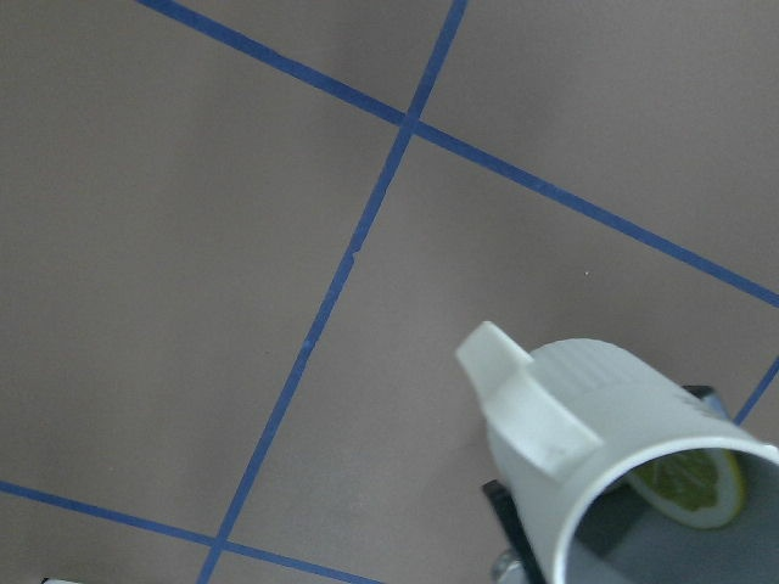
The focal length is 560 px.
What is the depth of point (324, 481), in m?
0.493
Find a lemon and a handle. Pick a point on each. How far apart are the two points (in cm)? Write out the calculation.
Lemon: pixel (696, 487), depth: about 20.7 cm
Handle: pixel (520, 410), depth: about 17.4 cm
Difference in the image plane: about 8.1 cm
Depth difference = 20.7 - 17.4 = 3.3 cm
Straight-line distance = sqrt(difference in the image plane^2 + depth difference^2) = sqrt(8.1^2 + 3.3^2) = 8.7 cm
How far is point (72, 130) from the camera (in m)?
0.377
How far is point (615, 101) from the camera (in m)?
0.411
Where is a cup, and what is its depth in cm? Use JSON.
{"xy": [577, 410], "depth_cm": 17.9}
